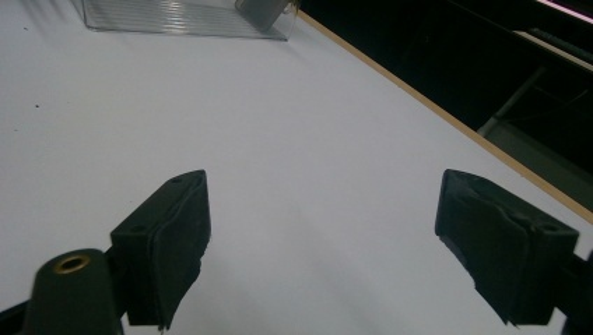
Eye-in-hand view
**Of point (115,106) and the tray @ (174,18), is the latter farther from the camera?**
yes

**is point (527,170) closer than 90 centimeters to the camera**
yes

**How far into the scene is point (416,279), counting from the camera? (Unit: cm) Reply in plain English.**
I'd estimate 19.8 centimeters.

**Point (483,27) and point (125,106): which of them is farther from the lens? Reply in plain English.**
Point (483,27) is deeper.

**Who's farther from the camera here, point (396,45) or point (204,304)? Reply in plain English.**
Probably point (396,45).

**Estimate the true distance between point (416,279) and the tray @ (174,18). (Unit: cm) Reply in plain English.**
Roughly 37.0 centimeters in a straight line.

**Checking: how far is point (483,27) from point (527,170)? (Unit: cm) Reply in plain English.**
Straight line: 74.3 centimeters.

